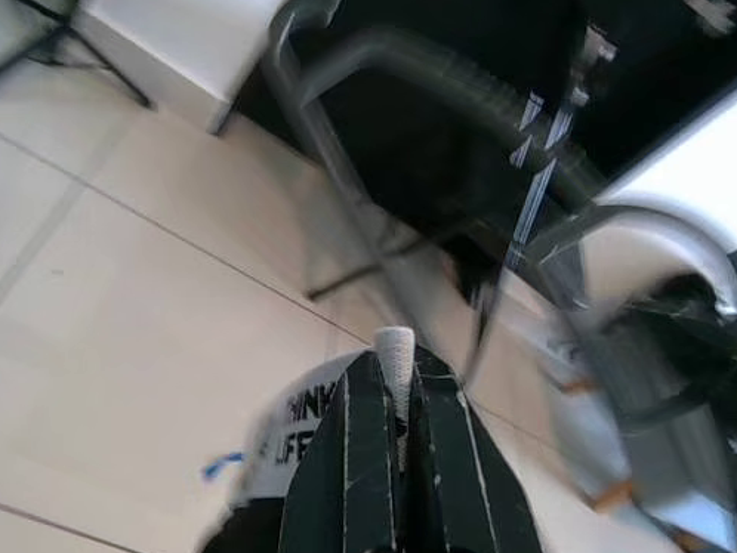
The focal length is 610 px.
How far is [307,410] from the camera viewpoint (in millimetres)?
132

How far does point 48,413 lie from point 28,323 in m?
0.130

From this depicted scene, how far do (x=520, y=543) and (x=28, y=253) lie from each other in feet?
3.045

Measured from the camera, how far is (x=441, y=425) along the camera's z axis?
0.267 ft

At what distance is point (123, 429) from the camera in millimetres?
803

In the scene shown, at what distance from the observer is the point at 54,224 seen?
88.7cm

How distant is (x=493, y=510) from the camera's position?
0.230 feet

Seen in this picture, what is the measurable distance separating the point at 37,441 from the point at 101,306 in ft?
0.687

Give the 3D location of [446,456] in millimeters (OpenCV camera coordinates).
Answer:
(10, 23, 76)

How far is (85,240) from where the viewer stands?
90.8cm

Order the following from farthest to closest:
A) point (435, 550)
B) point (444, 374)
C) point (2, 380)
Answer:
point (2, 380) > point (444, 374) > point (435, 550)

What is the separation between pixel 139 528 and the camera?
2.485 ft

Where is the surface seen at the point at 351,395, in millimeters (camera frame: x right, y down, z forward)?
(-3, 17, 88)

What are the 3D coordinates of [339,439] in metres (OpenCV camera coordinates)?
(-0.004, 0.022, 0.080)

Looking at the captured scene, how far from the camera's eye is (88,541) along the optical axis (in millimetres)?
718

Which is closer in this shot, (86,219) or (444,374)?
(444,374)

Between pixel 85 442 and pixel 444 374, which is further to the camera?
pixel 85 442

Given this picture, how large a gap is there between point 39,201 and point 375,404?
0.956 meters

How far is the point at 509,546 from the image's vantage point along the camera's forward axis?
6.6 centimetres

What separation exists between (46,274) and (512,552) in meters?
0.913

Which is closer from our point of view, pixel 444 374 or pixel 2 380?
pixel 444 374

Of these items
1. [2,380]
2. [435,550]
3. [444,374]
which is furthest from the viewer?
[2,380]
